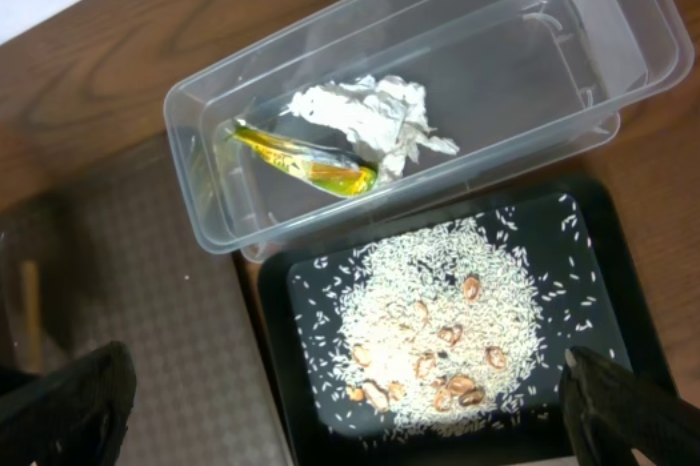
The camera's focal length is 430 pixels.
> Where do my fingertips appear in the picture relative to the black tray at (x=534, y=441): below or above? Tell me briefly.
In the picture, the fingertips are above the black tray at (x=534, y=441).
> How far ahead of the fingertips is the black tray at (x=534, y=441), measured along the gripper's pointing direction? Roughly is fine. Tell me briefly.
The approach-axis offset between the TCP and the black tray at (x=534, y=441) is 16 centimetres.
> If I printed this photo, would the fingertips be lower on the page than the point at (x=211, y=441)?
No.
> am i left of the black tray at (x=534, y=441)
yes
